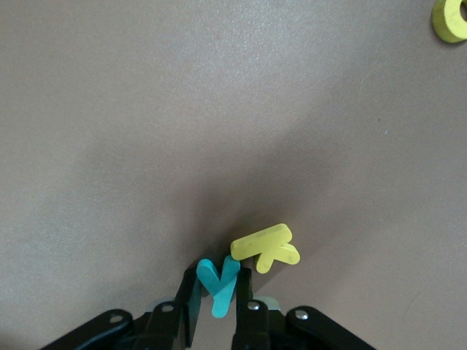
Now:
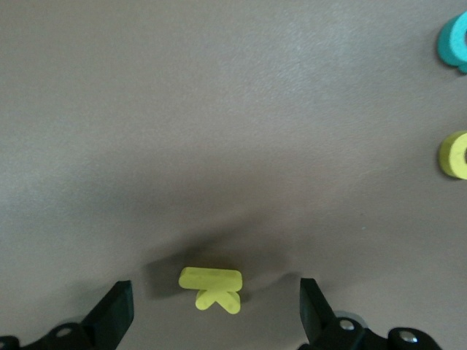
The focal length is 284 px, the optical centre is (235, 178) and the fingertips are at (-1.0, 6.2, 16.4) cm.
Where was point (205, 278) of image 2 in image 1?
[255, 243]
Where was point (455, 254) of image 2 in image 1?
out of view
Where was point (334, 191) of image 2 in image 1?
[343, 108]
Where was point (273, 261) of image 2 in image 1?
[312, 200]
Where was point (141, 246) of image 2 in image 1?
[183, 239]
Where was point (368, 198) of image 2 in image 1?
[380, 101]
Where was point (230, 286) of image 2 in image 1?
[281, 240]
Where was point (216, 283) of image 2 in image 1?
[266, 242]
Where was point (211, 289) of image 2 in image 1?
[264, 250]
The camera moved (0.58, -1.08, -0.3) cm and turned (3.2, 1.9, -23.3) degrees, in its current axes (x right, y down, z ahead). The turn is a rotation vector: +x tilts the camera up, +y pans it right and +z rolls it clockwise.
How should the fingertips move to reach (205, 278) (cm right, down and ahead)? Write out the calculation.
Match in image 1: (255, 243)
Lens distortion: small
With the camera's turn undone = (255, 243) rotated by (-3.2, -1.9, 23.3) degrees = (215, 260)
Shift in y = 260 − 278 = -18 px
Pixels from centre = 260 − 178 = 82 px
Depth = (focal length × move down − pixels from centre × move ahead) ÷ shift = (284 × (-1.08) − 82 × (-0.3)) ÷ (-18) = (-306.72 − (-24.6)) ÷ (-18) = -282.12 ÷ (-18) = 15.7 cm
Right of the camera = (x − centre x) × depth ÷ focal length = (205 − 235) × 15.7 ÷ 284 = -1.7 cm
Down from the camera = (y − centre y) × depth ÷ focal length = (278 − 178) × 15.7 ÷ 284 = 5.5 cm
From the fingertips = (right, down, depth) − fingertips = (-1.7, 5.5, 15.7) − (-1.0, 6.2, 16.4) = (-0.7, -0.7, -0.7) cm
Between the fingers? yes
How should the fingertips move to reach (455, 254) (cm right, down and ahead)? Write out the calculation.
Match in image 1: out of view, so can't triangulate
Depth ≈ 15.5 cm
Right of the camera ≈ 12.2 cm
Down from the camera ≈ 4.2 cm
From the fingertips = (right, down, depth) − fingertips = (12.2, 4.2, 15.5) − (-1.0, 6.2, 16.4) = (13.2, -2.0, -0.9) cm
Between the fingers? no
